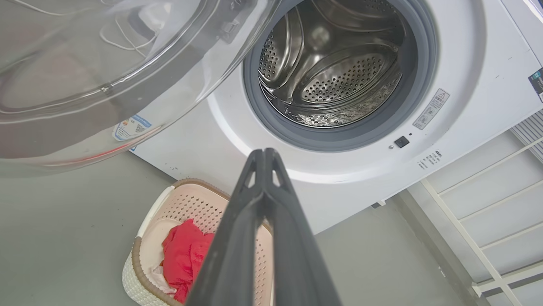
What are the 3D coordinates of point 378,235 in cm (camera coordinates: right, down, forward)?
(55.7, 43.0, 126.1)

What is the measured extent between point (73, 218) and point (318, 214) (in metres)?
0.55

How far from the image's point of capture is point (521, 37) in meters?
0.35

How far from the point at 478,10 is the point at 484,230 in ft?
6.35

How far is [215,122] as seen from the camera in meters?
0.51

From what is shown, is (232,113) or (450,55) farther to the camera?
(232,113)

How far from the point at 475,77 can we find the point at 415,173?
219 mm

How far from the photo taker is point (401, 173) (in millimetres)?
533

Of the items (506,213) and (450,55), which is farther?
(506,213)

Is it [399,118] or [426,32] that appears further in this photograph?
[399,118]

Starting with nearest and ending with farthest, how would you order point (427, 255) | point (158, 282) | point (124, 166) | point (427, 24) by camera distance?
point (427, 24) < point (158, 282) < point (124, 166) < point (427, 255)

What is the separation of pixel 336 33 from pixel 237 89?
0.45 metres

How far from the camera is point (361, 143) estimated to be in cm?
52.3

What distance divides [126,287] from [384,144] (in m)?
0.56

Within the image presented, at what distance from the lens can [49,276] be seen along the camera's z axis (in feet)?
1.28

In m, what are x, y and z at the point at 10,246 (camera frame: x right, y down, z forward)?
(-0.438, 0.158, 0.377)

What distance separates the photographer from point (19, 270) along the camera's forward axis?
0.37 metres

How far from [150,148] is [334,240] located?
0.78 meters

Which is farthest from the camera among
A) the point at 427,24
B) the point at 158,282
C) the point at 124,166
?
the point at 124,166

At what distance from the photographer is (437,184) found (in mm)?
1812

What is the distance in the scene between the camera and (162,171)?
621mm

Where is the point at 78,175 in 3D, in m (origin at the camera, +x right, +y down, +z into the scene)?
(-0.424, 0.050, 0.511)

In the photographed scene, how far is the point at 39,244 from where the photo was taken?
404 mm
